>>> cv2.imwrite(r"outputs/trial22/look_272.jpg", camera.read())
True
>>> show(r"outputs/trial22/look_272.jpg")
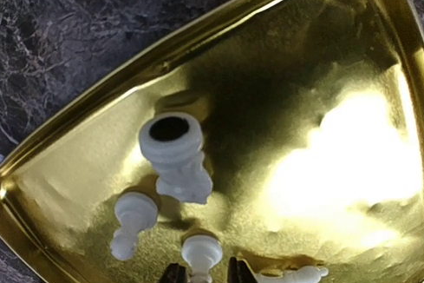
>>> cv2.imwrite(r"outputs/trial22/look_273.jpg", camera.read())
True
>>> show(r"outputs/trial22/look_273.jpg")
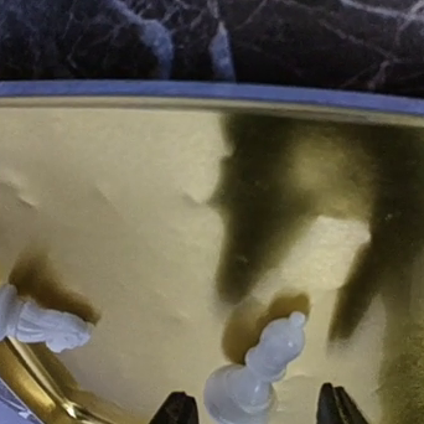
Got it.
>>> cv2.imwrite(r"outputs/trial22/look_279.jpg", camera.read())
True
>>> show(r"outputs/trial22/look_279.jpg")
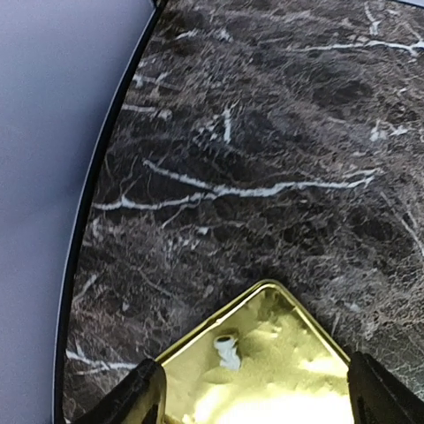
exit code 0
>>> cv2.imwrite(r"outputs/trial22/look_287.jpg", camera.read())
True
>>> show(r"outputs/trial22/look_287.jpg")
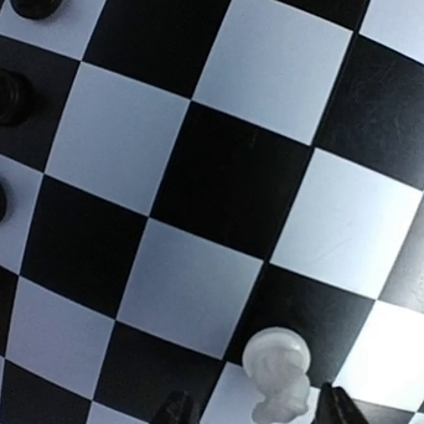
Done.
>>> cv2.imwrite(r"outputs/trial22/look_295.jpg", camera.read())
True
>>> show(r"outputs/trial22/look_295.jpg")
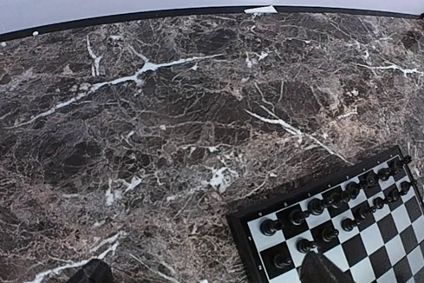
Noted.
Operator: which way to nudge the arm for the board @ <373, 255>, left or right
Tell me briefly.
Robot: Hmm, right.
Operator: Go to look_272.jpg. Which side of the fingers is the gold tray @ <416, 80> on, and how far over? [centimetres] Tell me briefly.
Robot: 6.0 centimeters to the right or so.
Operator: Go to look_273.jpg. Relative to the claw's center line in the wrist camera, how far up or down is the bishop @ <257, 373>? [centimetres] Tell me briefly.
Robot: 0.7 centimeters up in the tool frame.
